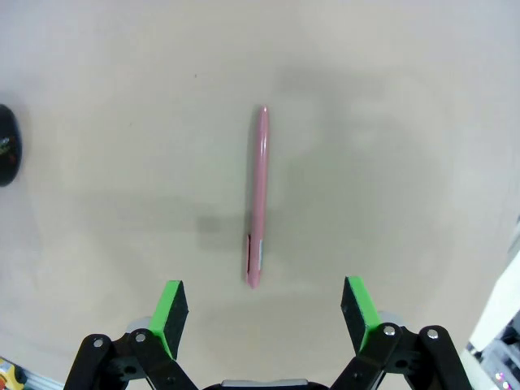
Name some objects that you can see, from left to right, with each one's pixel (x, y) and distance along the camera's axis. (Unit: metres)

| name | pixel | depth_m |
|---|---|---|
| black computer mouse | [10, 149] | 0.190 |
| pink pen | [255, 239] | 0.223 |

